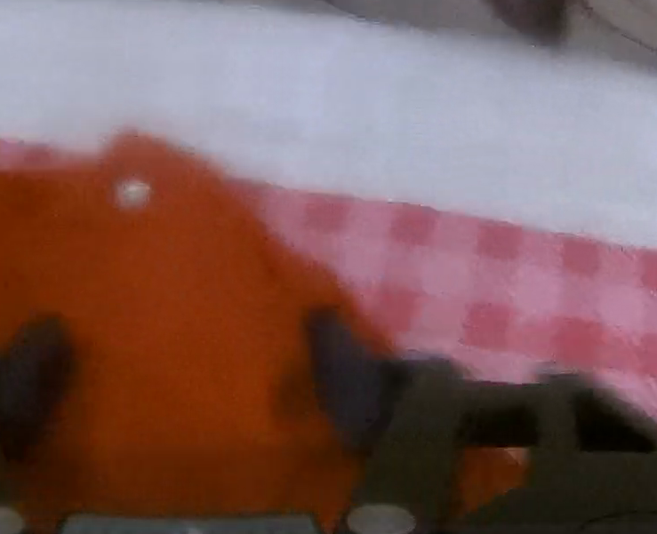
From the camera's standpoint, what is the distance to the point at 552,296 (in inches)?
6.01

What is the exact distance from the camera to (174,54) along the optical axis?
20.0 cm

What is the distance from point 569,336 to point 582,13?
11.3 cm

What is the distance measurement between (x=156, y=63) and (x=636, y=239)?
154 mm

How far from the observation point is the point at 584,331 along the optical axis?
14.8 centimetres

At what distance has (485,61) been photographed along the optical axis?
0.634 feet

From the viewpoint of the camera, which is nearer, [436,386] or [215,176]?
[436,386]

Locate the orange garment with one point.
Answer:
[105,289]

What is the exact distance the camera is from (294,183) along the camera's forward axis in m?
0.17

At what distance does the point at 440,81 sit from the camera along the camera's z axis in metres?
0.19

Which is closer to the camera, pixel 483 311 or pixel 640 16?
pixel 483 311

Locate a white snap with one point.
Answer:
[134,190]

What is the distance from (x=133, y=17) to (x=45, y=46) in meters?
0.03

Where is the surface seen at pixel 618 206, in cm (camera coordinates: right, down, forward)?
(7.9, -1.4, 16.5)

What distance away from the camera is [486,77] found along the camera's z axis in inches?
7.49

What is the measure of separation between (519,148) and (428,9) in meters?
0.08

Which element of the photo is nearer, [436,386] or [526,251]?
[436,386]

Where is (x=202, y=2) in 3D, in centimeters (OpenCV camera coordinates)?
(-4.3, -9.3, 21.6)

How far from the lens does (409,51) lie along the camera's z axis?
19.7cm
